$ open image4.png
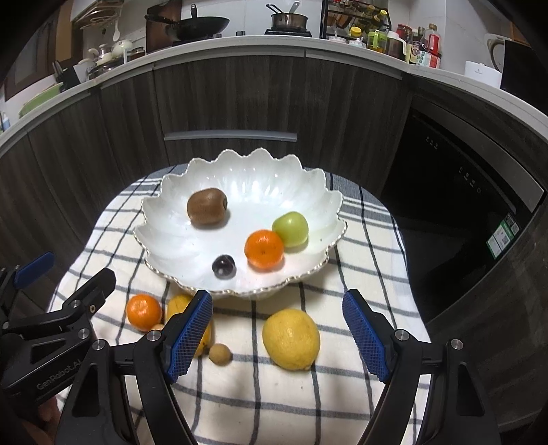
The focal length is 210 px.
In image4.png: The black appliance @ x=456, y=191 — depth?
It's roughly 0.369 meters from the lens.
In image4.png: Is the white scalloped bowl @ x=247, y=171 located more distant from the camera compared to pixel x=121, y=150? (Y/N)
N.
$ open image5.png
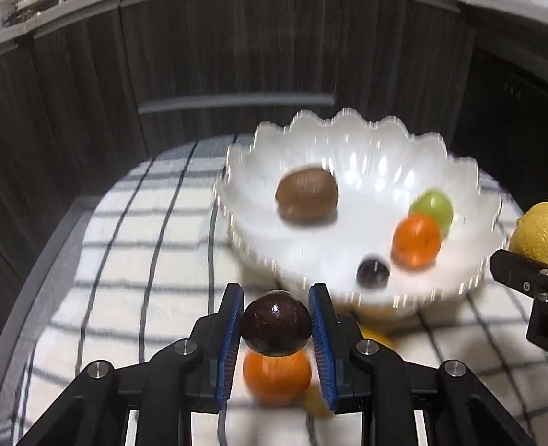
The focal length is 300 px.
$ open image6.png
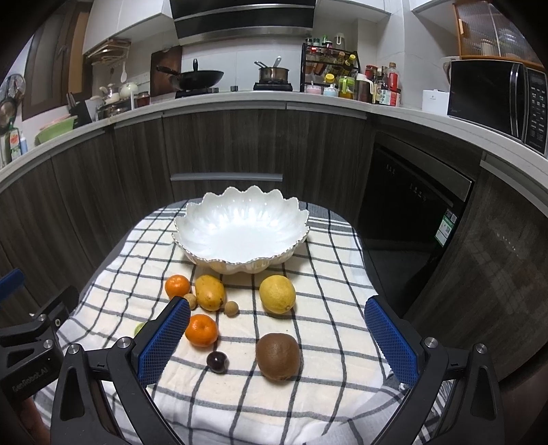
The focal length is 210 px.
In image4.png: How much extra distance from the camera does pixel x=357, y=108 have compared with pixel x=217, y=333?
Pixel x=357, y=108 is farther by 0.411 meters.
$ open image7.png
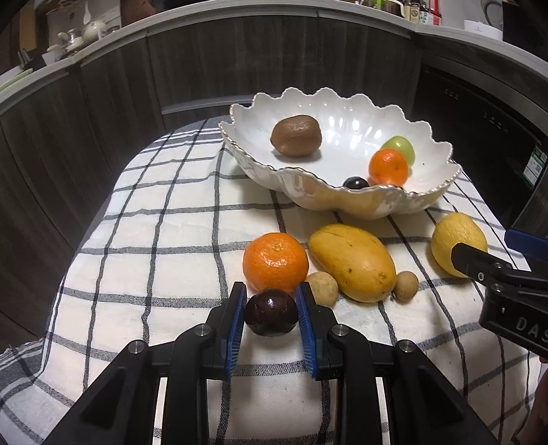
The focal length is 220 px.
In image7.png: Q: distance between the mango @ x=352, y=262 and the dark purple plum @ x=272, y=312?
The distance is about 0.070 meters.
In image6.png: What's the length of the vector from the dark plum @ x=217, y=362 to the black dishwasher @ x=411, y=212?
Estimated: 0.623 meters.
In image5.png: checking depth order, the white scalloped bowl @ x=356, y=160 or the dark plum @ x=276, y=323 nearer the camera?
Pretty sure it's the dark plum.
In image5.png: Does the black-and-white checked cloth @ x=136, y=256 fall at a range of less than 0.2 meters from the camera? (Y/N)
N.
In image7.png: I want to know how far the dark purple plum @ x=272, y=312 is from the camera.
That's 0.097 meters.
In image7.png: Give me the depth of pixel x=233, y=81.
0.666 meters from the camera.
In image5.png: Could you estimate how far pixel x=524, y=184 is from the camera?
It's 0.491 meters away.
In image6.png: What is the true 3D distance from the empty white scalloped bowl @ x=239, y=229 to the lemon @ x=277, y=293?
Somewhere around 0.239 meters.
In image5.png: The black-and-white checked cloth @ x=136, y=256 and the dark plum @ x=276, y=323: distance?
They're about 0.225 meters apart.
